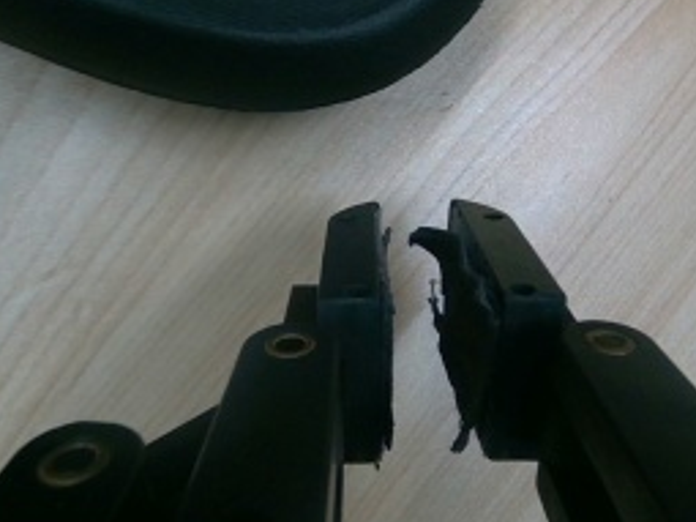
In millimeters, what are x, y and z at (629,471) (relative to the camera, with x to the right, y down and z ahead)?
(27, 20, 56)

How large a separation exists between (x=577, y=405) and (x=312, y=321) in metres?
0.04

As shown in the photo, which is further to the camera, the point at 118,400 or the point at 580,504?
the point at 118,400

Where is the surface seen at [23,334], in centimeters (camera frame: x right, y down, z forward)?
(-6.0, 1.4, 11.2)

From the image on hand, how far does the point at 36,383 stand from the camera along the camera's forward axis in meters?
0.11

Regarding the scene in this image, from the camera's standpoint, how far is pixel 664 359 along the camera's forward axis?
2.81 inches

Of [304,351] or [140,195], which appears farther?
[140,195]

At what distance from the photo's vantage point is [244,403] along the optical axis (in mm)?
65

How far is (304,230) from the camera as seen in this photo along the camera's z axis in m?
0.12

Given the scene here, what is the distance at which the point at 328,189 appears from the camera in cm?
11.8

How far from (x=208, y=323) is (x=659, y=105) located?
4.17 inches

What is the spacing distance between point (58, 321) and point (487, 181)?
8.8cm

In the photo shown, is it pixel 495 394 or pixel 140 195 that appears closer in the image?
pixel 495 394

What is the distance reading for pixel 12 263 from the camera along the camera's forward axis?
11.1 cm

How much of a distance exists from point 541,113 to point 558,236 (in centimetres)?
2.6

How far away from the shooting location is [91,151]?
0.11 meters

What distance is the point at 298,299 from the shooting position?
3.58 inches

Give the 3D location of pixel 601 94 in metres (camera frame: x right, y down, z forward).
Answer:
(0.054, -0.036, 0.124)

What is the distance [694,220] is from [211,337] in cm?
10.8

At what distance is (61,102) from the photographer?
0.11 meters

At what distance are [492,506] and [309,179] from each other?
0.263 ft
